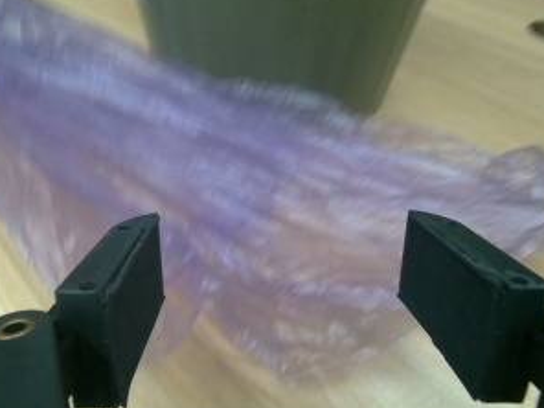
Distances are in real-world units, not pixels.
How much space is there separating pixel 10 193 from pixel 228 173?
116mm

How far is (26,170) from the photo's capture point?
0.213 metres

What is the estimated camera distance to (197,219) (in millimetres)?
197

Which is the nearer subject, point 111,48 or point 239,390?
point 239,390

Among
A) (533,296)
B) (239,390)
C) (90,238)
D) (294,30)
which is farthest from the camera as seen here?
(294,30)

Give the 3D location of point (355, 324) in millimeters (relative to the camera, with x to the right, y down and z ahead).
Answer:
(34, 49, 165)

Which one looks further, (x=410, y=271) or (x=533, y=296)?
(x=410, y=271)

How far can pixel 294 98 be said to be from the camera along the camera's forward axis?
0.817ft

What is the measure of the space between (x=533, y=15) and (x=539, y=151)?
0.221 metres

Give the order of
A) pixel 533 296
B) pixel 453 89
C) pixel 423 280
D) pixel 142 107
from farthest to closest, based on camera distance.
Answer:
pixel 453 89
pixel 142 107
pixel 423 280
pixel 533 296

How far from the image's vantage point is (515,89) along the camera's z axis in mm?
303

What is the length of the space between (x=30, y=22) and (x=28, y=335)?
354mm

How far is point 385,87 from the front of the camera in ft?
0.839

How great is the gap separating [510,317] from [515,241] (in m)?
0.152

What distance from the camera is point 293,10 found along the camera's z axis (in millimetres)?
207

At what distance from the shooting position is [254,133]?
0.243 metres

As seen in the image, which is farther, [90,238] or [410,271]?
[90,238]

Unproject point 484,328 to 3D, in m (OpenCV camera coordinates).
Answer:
(0.038, 0.022, 0.073)

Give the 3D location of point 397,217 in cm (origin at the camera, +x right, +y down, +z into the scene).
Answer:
(6.3, 0.7, 20.6)

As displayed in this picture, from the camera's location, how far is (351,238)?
0.641 feet

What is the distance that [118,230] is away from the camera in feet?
0.282

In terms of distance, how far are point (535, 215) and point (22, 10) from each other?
411mm

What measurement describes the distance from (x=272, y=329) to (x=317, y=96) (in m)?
0.148
